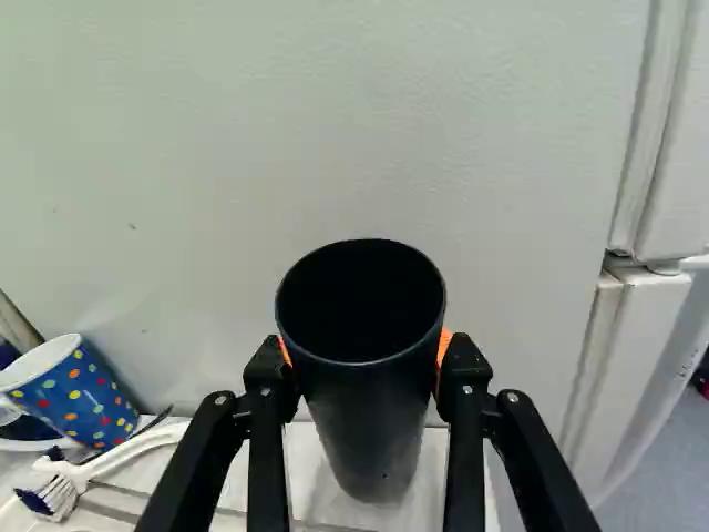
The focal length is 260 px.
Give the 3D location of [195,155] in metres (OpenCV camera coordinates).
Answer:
(-0.118, -0.084, 0.184)

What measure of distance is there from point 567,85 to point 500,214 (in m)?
0.070

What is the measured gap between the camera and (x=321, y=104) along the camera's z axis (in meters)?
0.155

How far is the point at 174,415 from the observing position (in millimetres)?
368

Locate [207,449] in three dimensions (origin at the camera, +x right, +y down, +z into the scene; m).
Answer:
(-0.060, 0.066, 0.100)

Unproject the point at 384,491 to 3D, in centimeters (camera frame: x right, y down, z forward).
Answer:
(1.3, 13.7, 16.8)

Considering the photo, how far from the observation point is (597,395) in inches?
8.80

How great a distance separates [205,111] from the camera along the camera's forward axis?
16.8cm

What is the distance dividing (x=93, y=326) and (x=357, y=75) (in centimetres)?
39.8

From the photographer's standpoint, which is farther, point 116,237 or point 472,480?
point 116,237

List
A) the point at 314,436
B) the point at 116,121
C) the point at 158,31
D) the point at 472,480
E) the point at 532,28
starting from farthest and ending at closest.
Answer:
1. the point at 314,436
2. the point at 116,121
3. the point at 158,31
4. the point at 532,28
5. the point at 472,480

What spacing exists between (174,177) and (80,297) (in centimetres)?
22.0

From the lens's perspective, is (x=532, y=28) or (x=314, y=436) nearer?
(x=532, y=28)

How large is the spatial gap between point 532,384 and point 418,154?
21.8 cm

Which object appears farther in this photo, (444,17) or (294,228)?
(294,228)

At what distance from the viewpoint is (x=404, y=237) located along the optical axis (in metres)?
0.186

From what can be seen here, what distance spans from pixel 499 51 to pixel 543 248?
0.378 ft

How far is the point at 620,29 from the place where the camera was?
11.7 centimetres

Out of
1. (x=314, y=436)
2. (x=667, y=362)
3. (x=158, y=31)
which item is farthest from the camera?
(x=314, y=436)

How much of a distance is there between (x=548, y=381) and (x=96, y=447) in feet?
1.703

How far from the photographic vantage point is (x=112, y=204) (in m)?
0.217

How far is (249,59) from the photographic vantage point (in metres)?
0.150

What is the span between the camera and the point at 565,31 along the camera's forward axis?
0.122m
